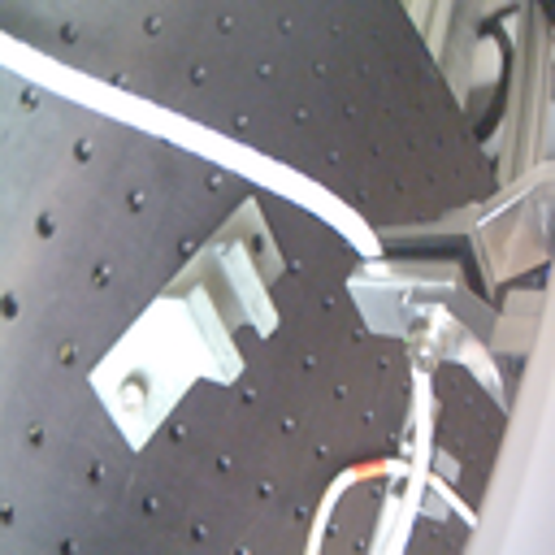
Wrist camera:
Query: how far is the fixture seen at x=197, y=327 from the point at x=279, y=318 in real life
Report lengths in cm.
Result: My estimate is 6 centimetres.
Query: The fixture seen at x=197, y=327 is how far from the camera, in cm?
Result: Close to 15 centimetres.
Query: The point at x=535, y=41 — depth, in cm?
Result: I'd say 64 centimetres.
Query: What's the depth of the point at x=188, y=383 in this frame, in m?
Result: Maybe 0.18 metres.
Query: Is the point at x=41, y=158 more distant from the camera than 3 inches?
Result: yep
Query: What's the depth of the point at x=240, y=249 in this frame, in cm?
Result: The depth is 16 centimetres.
